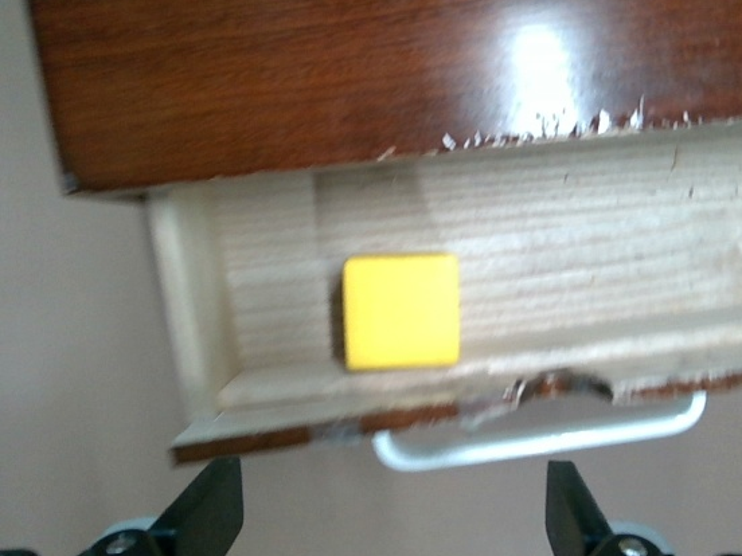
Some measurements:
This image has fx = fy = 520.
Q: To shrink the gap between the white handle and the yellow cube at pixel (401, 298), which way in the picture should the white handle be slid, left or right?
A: left
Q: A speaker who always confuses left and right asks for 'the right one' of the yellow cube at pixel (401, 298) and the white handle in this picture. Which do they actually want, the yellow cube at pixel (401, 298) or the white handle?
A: the yellow cube
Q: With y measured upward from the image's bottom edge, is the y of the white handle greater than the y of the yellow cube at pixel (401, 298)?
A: no
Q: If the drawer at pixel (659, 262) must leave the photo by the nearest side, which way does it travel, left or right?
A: right
